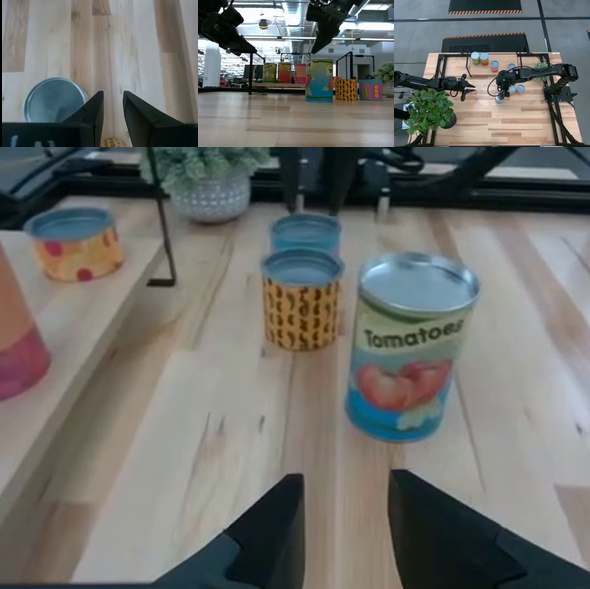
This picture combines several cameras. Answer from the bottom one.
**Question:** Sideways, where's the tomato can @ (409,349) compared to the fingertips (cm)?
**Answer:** 4.8 cm right

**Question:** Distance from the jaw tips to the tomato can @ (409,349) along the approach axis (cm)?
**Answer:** 15.4 cm

